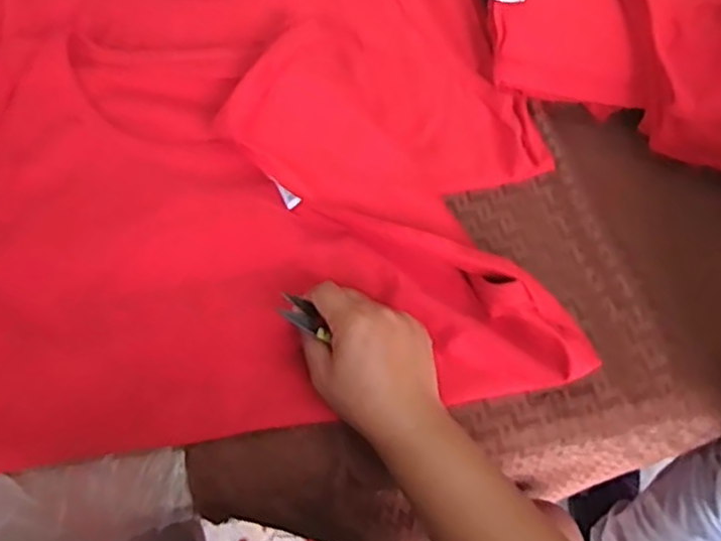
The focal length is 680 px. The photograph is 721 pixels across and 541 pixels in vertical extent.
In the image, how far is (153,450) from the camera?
0.46 m

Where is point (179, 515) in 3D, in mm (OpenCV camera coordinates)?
(-118, 159, 449)

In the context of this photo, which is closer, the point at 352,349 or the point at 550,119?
the point at 352,349

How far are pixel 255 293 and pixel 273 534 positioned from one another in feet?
2.19

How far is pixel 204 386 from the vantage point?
0.47 meters

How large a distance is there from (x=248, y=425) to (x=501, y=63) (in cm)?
35.3

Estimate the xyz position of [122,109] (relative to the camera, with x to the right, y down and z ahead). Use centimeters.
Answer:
(-20.8, -14.1, 57.4)

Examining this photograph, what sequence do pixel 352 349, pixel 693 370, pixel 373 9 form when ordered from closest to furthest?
pixel 352 349
pixel 693 370
pixel 373 9

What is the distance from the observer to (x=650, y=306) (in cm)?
51.0

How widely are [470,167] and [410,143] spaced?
0.178 ft

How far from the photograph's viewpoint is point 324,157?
1.772 feet

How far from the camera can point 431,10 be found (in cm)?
63.2

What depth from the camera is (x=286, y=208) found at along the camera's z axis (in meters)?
0.53

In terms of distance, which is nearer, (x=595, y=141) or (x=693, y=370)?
(x=693, y=370)

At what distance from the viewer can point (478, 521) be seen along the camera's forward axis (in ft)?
1.28

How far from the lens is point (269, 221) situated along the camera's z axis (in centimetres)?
52.5

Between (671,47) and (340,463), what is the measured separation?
15.86 inches

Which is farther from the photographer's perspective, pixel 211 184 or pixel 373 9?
pixel 373 9

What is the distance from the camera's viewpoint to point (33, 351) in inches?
19.00

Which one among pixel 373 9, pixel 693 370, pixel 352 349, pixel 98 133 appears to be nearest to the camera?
pixel 352 349

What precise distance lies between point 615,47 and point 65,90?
476 millimetres

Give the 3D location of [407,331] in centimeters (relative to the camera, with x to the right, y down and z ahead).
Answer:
(3.0, 3.9, 44.8)

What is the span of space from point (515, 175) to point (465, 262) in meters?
0.11
